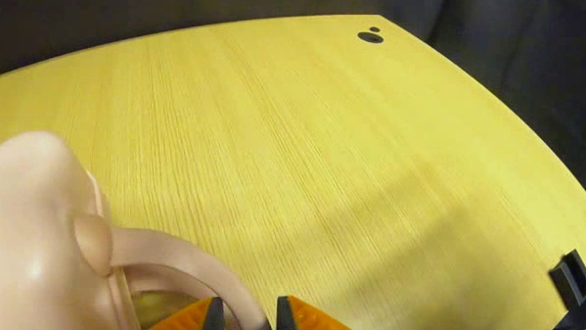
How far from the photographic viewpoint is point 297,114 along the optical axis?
16.63 inches

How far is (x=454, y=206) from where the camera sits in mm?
349

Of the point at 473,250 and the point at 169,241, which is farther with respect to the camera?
the point at 473,250

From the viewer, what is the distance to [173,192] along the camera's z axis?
311mm

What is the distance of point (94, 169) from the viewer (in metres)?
0.314

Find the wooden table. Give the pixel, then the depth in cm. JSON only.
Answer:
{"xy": [331, 174], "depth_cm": 35.8}

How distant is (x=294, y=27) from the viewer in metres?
0.599

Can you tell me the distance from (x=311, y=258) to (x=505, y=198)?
0.955 ft

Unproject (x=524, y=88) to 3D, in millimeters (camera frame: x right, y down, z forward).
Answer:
(654, -233, 677)

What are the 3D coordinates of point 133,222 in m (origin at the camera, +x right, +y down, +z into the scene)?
(-0.155, 0.065, 0.279)

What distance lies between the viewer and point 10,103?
358 millimetres

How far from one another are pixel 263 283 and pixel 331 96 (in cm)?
31.7

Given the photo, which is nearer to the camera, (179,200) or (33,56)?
(179,200)

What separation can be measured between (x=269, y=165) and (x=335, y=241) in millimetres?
120

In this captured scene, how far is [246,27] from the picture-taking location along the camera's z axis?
0.571 m

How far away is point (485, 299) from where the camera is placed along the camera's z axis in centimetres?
26.5

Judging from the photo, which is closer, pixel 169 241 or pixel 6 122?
pixel 169 241

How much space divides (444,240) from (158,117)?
1.267 ft
